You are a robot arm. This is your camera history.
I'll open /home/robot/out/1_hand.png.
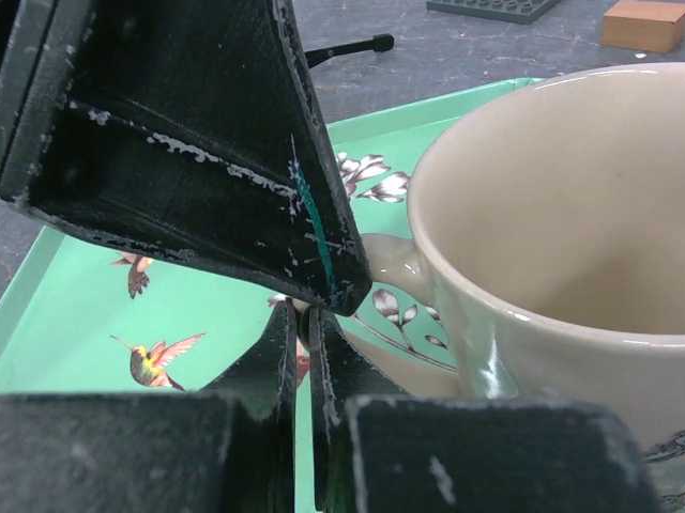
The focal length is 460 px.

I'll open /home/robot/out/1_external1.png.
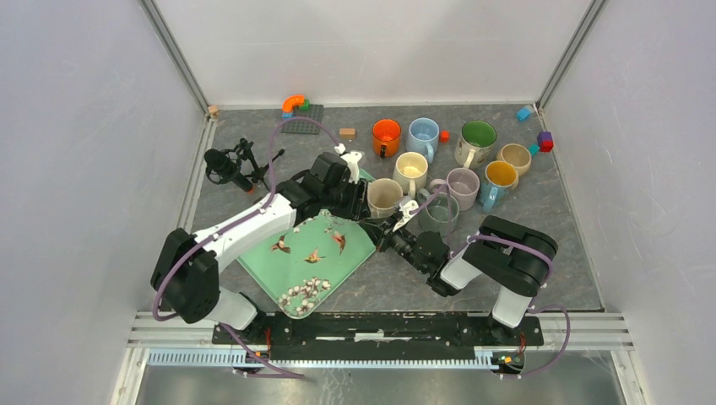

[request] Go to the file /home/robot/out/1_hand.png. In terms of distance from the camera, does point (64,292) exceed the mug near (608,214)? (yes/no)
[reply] Yes.
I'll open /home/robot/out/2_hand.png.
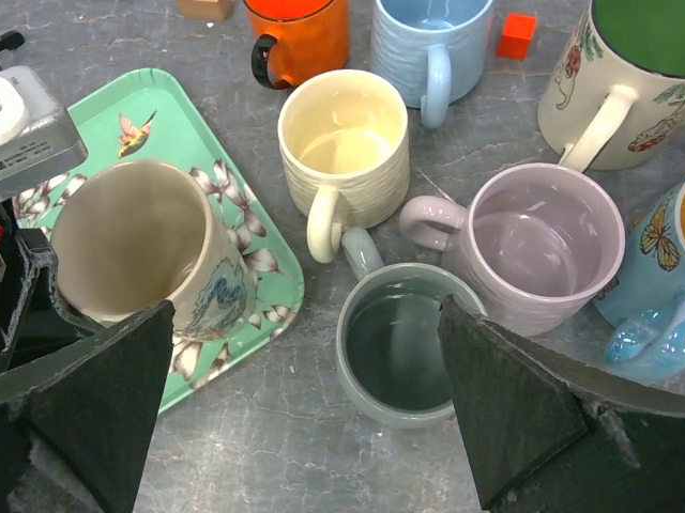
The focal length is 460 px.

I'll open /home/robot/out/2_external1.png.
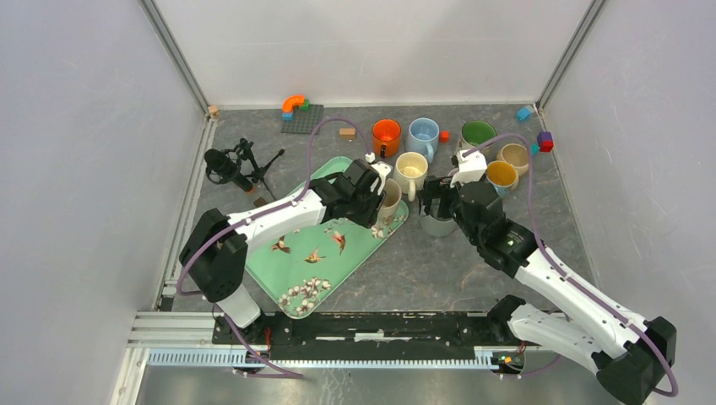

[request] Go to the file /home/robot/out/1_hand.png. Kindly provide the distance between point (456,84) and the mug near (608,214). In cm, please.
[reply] 28.7cm.
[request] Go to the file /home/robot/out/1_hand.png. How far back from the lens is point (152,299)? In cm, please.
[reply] 32.0cm.
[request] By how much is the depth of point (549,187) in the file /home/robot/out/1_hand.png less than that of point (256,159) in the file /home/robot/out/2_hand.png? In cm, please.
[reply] 26.4cm.
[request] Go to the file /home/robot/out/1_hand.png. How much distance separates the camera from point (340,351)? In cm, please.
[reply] 10.0cm.
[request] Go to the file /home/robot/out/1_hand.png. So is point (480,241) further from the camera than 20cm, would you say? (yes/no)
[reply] No.
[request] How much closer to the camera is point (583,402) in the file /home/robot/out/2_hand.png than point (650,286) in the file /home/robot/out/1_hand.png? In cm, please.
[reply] 8.0cm.
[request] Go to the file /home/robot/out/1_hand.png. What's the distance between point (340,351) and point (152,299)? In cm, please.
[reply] 25.9cm.
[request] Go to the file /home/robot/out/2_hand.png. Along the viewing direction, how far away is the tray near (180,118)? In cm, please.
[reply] 43.3cm.
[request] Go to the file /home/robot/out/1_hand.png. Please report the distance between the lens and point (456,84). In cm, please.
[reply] 40.6cm.
